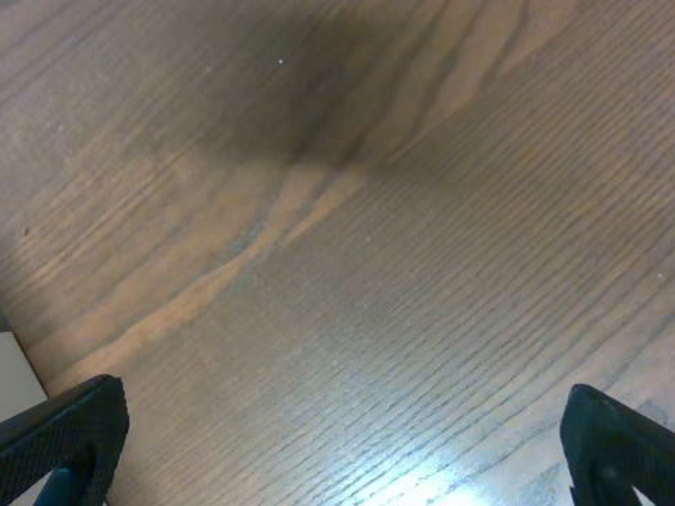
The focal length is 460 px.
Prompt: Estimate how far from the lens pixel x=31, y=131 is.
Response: 29.5 cm.

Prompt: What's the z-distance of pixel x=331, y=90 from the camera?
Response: 26.6 cm.

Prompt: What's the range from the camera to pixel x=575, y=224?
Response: 24.2 cm.

